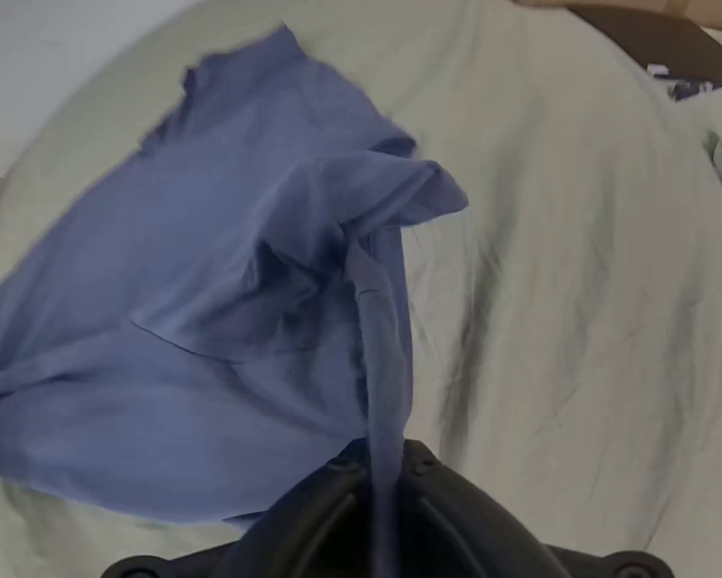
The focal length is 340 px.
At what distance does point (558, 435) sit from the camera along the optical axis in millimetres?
145

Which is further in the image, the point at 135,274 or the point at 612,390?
the point at 135,274

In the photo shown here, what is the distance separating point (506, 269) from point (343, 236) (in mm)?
99

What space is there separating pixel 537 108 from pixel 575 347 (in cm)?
18.4

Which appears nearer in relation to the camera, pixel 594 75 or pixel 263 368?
pixel 263 368

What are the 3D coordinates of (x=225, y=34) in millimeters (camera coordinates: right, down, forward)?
(-213, -390, 405)

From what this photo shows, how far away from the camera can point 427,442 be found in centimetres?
16.1

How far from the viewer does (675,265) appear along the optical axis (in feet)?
0.505

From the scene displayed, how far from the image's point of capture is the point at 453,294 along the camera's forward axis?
18.4 centimetres

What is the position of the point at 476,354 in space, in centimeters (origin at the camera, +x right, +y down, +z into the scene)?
(6.1, 3.5, 17.0)

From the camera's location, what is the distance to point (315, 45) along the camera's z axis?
31.6 centimetres

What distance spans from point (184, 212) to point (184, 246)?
39 mm

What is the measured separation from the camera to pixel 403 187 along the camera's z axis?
0.209m

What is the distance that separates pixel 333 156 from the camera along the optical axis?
0.756 ft

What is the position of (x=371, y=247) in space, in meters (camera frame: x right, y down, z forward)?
(0.006, -0.026, 0.209)

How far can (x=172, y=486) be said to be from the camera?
0.588 ft

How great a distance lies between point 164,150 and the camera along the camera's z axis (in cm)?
31.0

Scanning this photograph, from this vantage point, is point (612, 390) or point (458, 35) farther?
point (458, 35)

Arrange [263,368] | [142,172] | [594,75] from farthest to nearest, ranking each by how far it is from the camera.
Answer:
1. [142,172]
2. [594,75]
3. [263,368]

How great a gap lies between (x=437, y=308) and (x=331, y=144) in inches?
5.82

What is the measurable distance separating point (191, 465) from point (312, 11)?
0.520m

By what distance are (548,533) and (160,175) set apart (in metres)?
0.419

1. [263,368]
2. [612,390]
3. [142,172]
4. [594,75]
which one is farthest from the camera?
[142,172]
